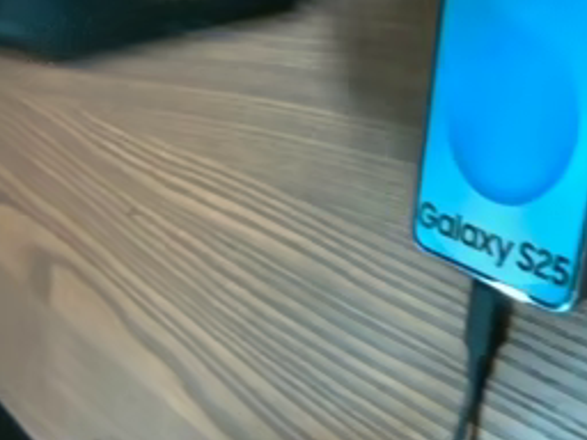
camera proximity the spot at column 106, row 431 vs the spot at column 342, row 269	the spot at column 342, row 269
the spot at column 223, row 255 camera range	0.371 m
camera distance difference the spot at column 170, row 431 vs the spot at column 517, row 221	0.232 m
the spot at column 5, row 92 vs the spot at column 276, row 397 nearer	the spot at column 276, row 397
